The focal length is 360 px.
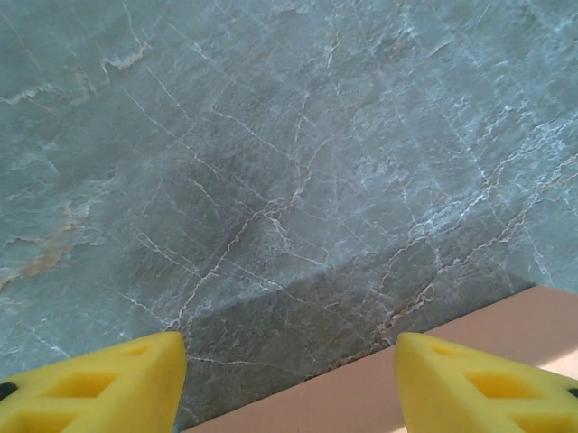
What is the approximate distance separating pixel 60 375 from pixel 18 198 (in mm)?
67

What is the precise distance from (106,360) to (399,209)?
0.338ft

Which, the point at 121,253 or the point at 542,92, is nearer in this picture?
the point at 121,253

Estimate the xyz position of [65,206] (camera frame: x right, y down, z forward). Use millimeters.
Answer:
(-69, -4, 111)

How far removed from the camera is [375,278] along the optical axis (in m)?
0.13

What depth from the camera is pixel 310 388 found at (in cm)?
12.4

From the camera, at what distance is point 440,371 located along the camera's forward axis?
6.9cm

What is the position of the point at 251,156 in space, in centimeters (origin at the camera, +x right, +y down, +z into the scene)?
(-1.1, -2.0, 12.0)

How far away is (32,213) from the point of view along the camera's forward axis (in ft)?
0.36

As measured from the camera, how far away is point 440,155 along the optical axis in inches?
5.17

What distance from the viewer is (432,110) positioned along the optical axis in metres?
0.13

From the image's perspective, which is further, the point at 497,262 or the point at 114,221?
the point at 497,262

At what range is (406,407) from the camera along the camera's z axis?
0.281ft

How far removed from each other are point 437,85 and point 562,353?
0.312 ft

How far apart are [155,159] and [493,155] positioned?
0.405ft

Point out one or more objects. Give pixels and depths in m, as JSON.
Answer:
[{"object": "box", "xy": [513, 327], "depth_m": 0.120}]

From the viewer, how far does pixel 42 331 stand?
0.11 metres

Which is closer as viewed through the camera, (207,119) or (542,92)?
(207,119)
